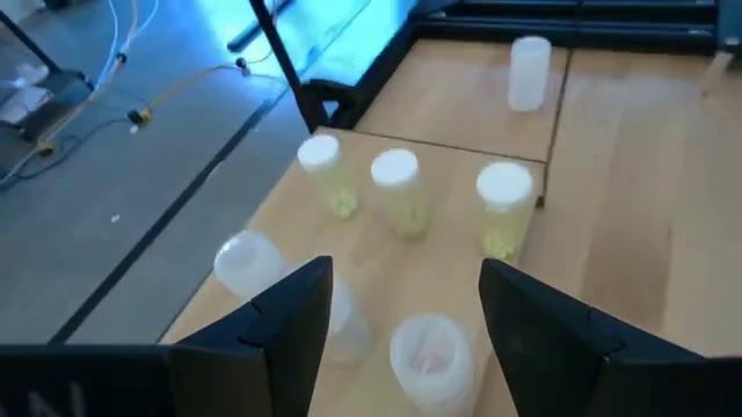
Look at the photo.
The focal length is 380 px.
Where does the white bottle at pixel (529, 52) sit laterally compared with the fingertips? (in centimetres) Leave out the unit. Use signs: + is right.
12.2
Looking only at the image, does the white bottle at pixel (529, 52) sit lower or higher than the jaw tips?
higher
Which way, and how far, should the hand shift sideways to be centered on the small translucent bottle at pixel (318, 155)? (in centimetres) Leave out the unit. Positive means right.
-4.5
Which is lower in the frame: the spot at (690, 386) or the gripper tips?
the spot at (690, 386)
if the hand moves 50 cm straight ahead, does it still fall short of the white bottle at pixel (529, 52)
no
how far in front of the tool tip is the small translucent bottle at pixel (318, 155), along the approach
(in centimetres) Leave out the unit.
13.0
